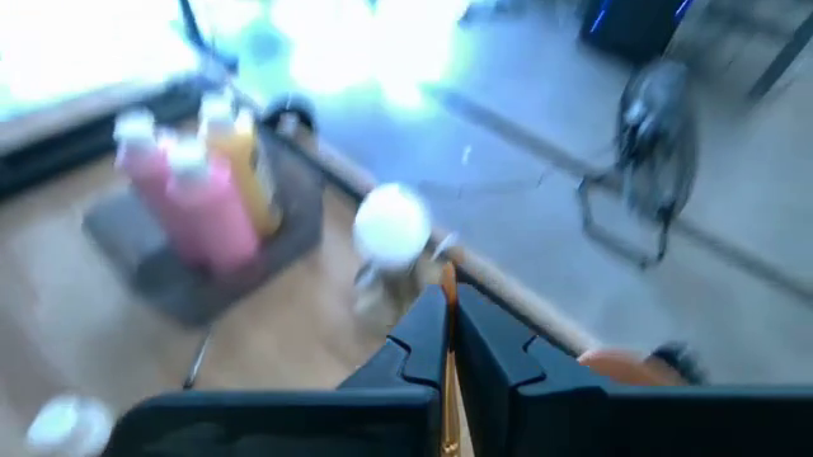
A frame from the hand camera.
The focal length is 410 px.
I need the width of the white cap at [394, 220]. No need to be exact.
0.06 meters.
